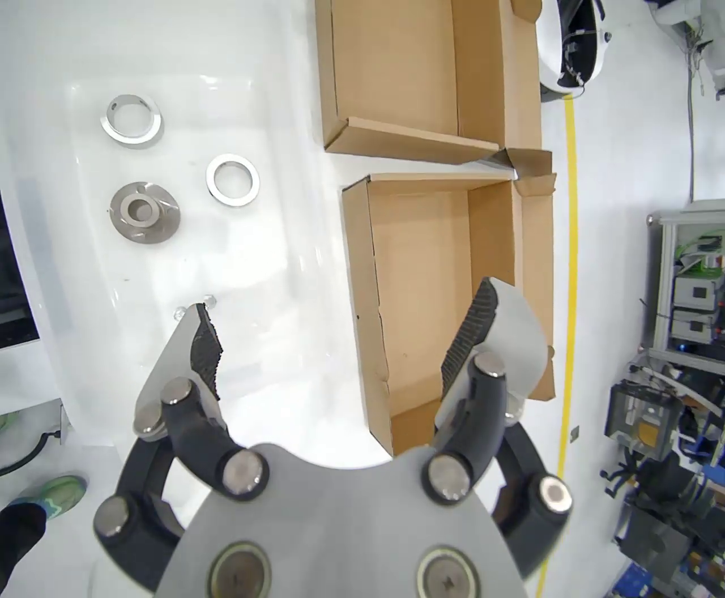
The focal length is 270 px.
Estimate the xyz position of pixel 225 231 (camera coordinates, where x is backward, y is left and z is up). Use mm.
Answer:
(-282, 128, 57)

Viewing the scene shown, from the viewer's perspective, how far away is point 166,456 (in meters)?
0.079

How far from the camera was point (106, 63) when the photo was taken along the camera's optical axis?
226mm

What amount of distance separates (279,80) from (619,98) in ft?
9.027

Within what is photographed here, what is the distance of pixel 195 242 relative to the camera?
0.892ft

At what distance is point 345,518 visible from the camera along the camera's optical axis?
0.166ft

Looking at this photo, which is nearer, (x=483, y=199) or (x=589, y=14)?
(x=483, y=199)

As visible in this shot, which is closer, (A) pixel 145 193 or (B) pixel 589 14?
(A) pixel 145 193

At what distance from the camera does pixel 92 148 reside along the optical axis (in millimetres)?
231

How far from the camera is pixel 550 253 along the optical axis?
52.3 cm

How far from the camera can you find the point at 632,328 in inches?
85.28

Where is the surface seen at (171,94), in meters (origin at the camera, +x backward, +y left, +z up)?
(-0.249, 0.168, 0.182)

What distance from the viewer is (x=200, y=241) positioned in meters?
0.274

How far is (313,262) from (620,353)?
9.976 ft

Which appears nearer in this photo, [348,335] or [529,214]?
[348,335]

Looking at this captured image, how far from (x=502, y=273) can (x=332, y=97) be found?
31.1 centimetres

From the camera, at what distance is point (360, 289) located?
320 mm

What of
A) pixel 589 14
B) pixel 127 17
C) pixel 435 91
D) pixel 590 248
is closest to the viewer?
pixel 127 17

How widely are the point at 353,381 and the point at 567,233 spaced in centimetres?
197.0

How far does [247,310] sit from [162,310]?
8.0cm

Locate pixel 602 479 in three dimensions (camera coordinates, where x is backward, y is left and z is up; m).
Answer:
(-2.404, -2.517, -1.907)

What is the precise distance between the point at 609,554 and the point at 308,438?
534.5 centimetres

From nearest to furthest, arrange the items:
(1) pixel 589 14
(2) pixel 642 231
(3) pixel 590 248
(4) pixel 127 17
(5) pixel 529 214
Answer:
(4) pixel 127 17 < (5) pixel 529 214 < (1) pixel 589 14 < (3) pixel 590 248 < (2) pixel 642 231
